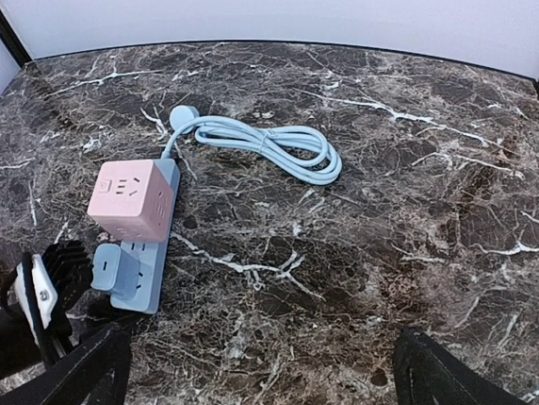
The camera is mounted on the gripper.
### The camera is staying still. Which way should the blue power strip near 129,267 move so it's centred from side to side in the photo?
right

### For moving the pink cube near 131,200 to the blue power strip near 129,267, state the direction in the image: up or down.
down

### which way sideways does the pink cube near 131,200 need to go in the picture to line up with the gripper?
right

